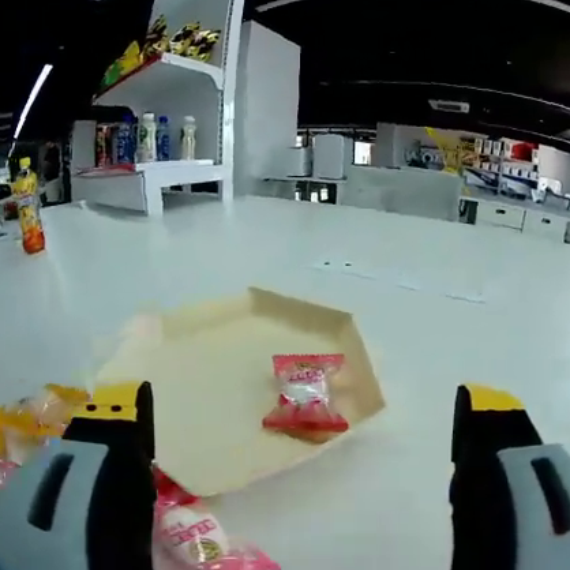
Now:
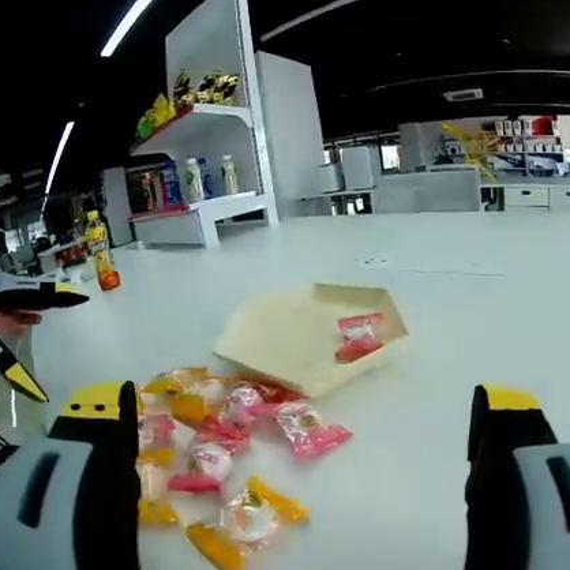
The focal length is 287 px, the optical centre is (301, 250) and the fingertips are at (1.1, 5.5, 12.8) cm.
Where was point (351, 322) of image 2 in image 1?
[295, 367]
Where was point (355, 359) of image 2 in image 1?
[295, 435]
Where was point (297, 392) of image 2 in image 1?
[191, 490]
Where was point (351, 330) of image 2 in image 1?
[295, 385]
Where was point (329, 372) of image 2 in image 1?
[251, 452]
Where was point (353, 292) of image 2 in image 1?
[305, 310]
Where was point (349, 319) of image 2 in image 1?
[293, 360]
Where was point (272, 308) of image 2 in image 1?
[190, 318]
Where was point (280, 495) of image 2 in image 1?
out of view
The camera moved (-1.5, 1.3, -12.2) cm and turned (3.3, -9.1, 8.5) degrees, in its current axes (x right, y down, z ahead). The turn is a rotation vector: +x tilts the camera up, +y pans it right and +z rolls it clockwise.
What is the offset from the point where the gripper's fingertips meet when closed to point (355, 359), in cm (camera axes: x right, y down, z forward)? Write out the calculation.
Same point in image 1: (295, 435)
Lens distortion: too large to triangulate
Depth by eye ≈ 26.0 cm
Right of the camera ≈ 5.2 cm
Down from the camera ≈ 10.5 cm
From the fingertips = (right, down, depth) - fingertips = (5.2, 10.5, 26.0) - (1.1, 5.5, 12.8) = (4.1, 5.0, 13.2) cm
Would closing now pinch that exact spot? no
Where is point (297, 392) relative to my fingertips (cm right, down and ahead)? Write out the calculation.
Same point in image 1: (191, 490)
Lens distortion: too large to triangulate
Depth by eye ≈ 21.7 cm
Right of the camera ≈ -0.3 cm
Down from the camera ≈ 11.7 cm
From the fingertips = (right, down, depth) - fingertips = (-0.3, 11.7, 21.7) - (1.1, 5.5, 12.8) = (-1.4, 6.2, 8.9) cm
Would closing now pinch that exact spot? no
